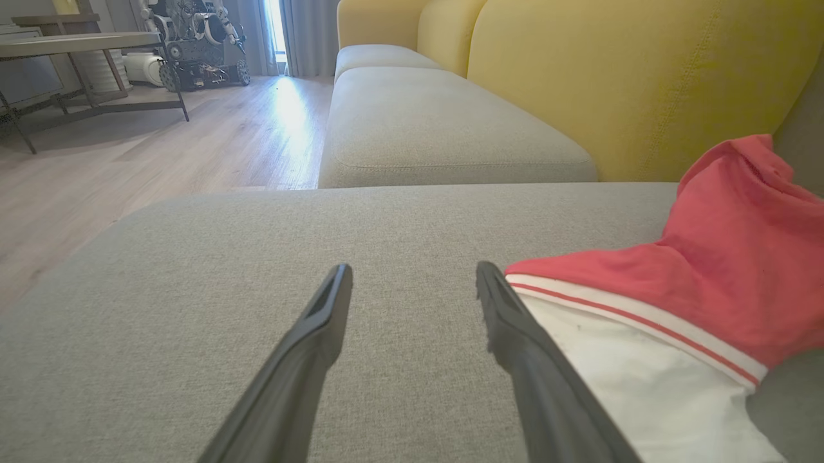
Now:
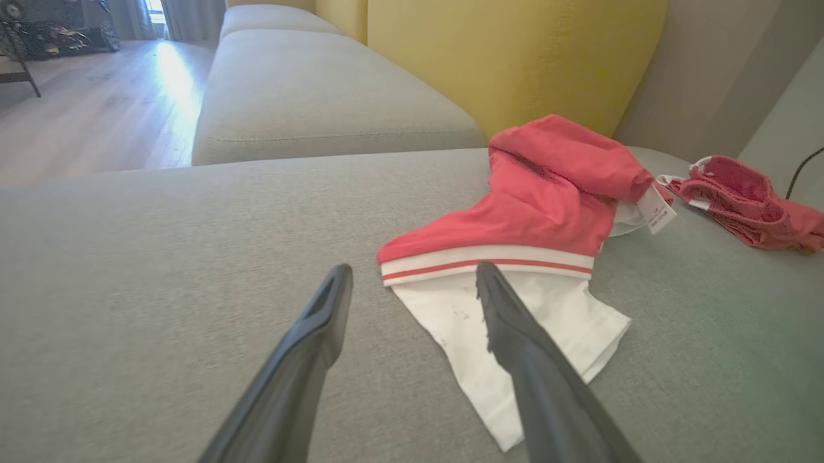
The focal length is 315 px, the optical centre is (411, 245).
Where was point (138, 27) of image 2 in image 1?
[265, 65]
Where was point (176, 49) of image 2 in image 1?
[294, 84]
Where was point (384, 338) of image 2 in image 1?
hidden
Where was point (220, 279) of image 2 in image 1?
[381, 295]
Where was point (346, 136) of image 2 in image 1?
[459, 165]
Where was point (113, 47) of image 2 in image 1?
[245, 82]
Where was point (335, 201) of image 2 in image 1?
[472, 230]
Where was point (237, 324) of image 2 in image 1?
[403, 340]
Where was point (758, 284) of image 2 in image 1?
out of view
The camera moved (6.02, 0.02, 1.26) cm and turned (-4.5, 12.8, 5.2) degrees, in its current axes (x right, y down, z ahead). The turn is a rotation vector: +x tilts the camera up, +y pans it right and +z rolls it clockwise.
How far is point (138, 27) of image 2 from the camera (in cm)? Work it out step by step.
Same point in image 1: (265, 65)
Lens distortion: too large to triangulate
Depth ≈ 257.6 cm
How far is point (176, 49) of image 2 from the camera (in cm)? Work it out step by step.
Same point in image 1: (294, 84)
Lens distortion: too large to triangulate
Depth ≈ 245.4 cm
